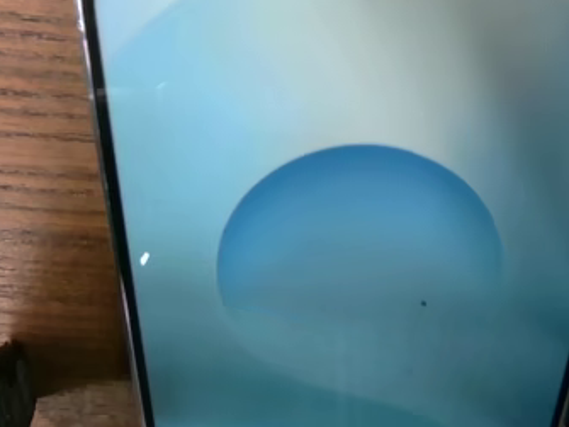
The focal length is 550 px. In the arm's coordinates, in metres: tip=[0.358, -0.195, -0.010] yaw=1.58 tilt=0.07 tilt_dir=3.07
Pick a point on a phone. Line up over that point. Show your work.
Phone: pixel (374, 84)
Where the gripper would land: (299, 373)
Gap right in the image ~ 0.009 m
Gap up in the image ~ 0.051 m
Image right, in the arm's axes = (cos(yaw), sin(yaw)) = (cos(1.58), sin(1.58)) = (-0.009, 1.000)
Image up, in the arm's axes = (-sin(yaw), cos(yaw)) = (-1.000, -0.009)
Move = gap right * image right + gap up * image up = 0.009 * (-0.009, 1.000) + 0.051 * (-1.000, -0.009) = (-0.051, 0.009) m
Goal = tip + move = (0.358, -0.195) + (-0.051, 0.009) = (0.307, -0.186) m
Length of the move = sqrt((-0.051)**2 + 0.009**2) = 0.052 m
Lined up already (within 0.02 m)? 0.052 >= 0.02, so no
